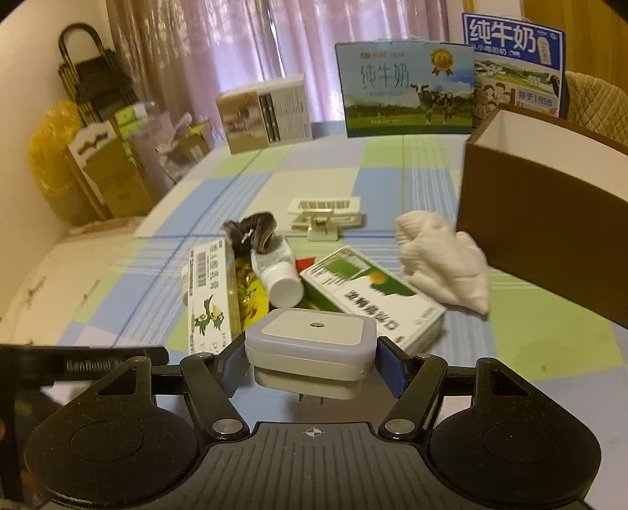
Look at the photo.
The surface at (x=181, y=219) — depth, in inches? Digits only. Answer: 16.6
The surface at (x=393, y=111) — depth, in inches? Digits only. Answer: 19.6
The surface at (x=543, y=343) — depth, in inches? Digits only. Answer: 7.3
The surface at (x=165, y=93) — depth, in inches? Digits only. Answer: 53.7
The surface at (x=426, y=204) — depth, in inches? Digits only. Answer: 13.7
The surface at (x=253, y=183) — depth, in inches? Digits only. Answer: 18.2
